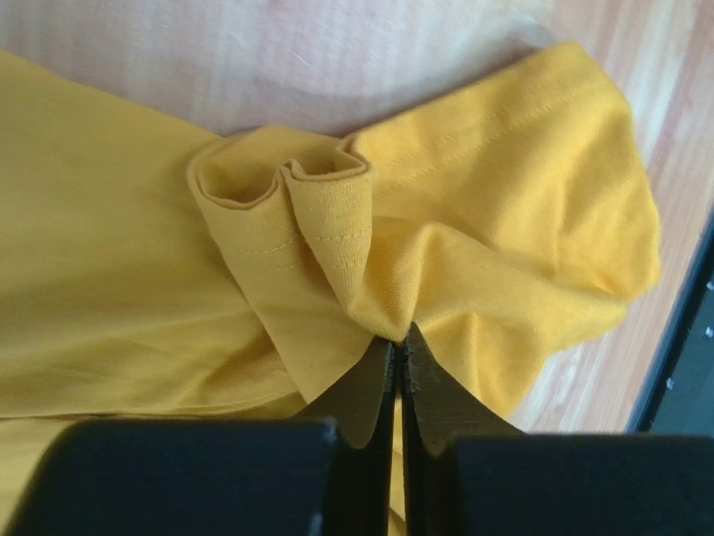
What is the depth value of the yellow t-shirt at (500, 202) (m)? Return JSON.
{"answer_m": 0.177}
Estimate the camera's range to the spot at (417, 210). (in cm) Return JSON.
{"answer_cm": 17.7}
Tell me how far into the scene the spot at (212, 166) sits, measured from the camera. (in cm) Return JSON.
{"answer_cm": 14.6}
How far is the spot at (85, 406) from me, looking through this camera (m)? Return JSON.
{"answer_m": 0.156}
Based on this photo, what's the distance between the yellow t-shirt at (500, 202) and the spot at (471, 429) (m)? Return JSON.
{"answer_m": 0.119}
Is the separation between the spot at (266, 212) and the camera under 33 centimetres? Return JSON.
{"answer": true}
